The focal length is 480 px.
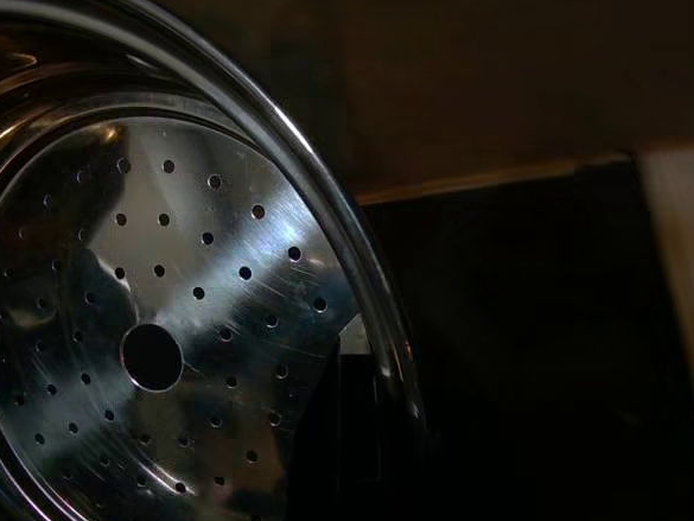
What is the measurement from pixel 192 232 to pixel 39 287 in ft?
0.238

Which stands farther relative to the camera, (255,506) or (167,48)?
(255,506)

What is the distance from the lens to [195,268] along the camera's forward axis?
0.531ft

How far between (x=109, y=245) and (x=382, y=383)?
125mm

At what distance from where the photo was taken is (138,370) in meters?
0.176

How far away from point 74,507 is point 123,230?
0.377ft

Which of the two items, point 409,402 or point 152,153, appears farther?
point 152,153

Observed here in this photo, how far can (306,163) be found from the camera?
9.5 centimetres

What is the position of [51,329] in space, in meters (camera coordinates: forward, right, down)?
(0.182, -0.116, 0.027)

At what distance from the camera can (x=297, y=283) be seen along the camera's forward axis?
0.508 feet

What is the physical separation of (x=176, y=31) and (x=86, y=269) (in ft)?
0.375

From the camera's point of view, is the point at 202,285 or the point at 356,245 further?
the point at 202,285

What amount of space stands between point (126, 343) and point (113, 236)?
0.132 ft

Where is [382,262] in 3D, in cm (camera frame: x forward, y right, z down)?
(9.5, 0.7, 0.0)

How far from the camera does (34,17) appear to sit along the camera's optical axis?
106 millimetres

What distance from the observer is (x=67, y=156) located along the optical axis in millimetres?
168

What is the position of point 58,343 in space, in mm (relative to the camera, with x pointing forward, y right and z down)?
(183, -113, 33)

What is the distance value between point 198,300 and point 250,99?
0.089 m

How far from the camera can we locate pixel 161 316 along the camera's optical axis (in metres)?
0.169

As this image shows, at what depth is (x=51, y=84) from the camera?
0.152m

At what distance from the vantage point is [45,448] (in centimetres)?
18.7
